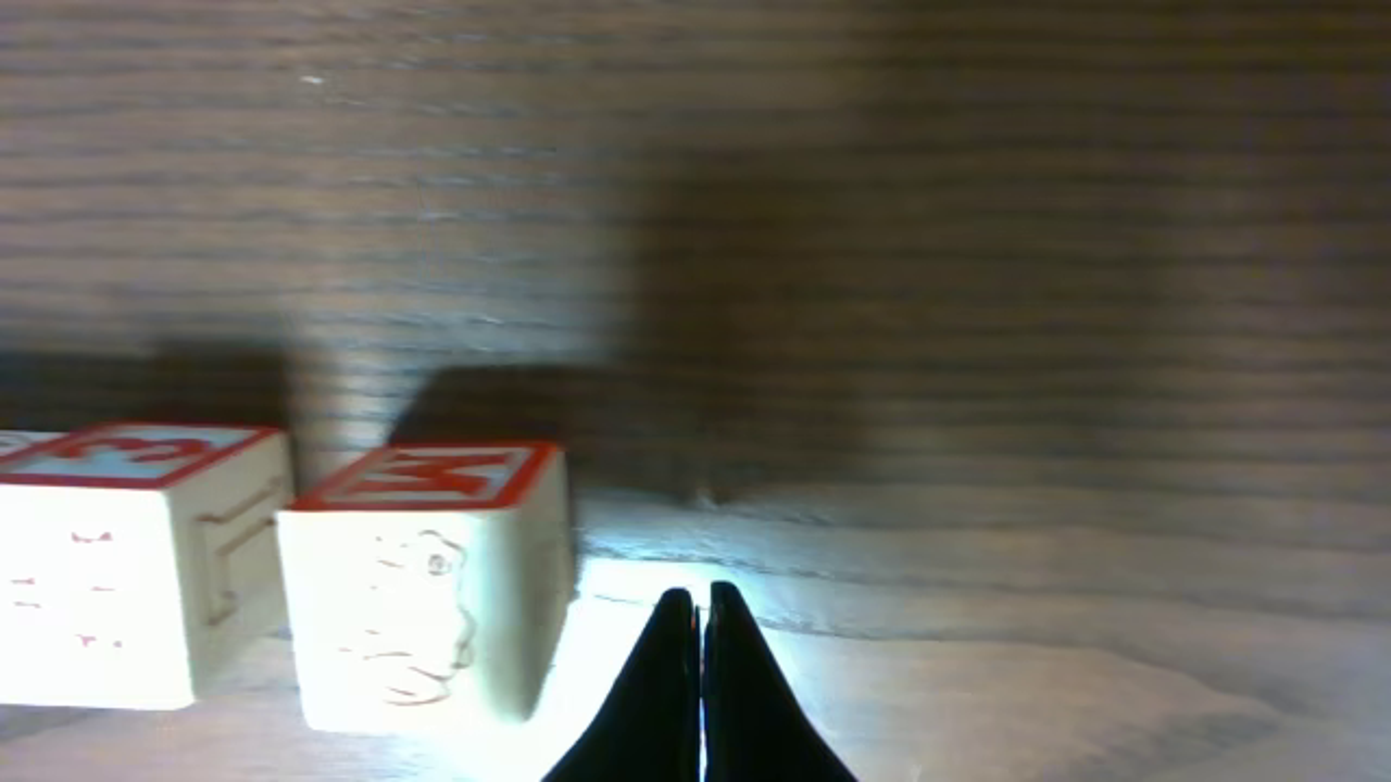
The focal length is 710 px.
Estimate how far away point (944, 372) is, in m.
0.110
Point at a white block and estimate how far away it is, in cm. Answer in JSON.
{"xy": [142, 594], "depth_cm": 8.8}
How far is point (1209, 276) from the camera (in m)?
0.107
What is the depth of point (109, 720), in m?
0.125
